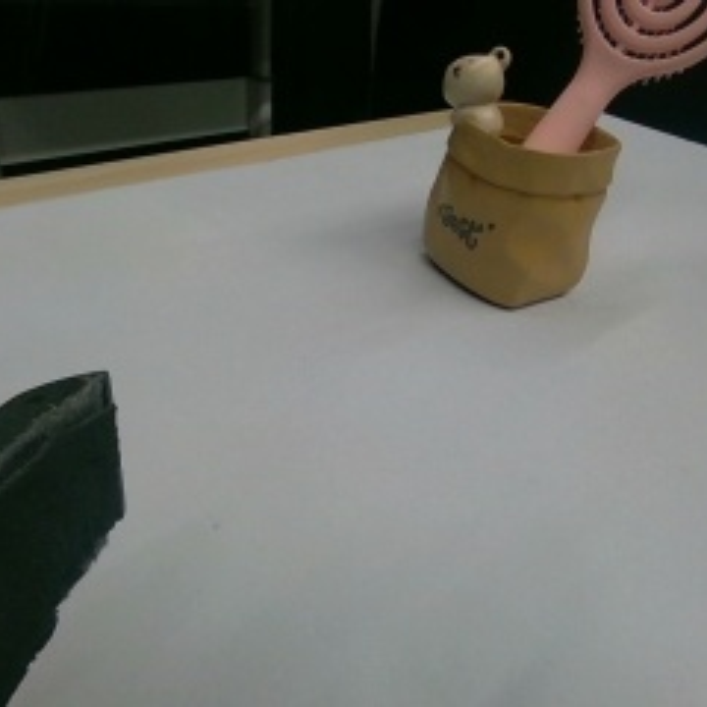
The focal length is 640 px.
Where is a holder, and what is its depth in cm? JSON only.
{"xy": [516, 222], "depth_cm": 28.4}
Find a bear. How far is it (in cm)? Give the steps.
Location: (478, 83)
Endpoints: (470, 123), (479, 53)
Size in the image = √((479 − 470)² + (123 − 53)²) = 71 px
Real size ≈ 3.0 cm
Depth = focal length × real size / size in the image = 640 × 3.0 / 71 = 27.0 cm
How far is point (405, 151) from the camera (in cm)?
48.9
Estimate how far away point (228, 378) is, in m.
0.248
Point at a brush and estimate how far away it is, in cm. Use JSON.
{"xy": [637, 45], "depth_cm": 26.7}
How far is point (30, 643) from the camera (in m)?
0.066
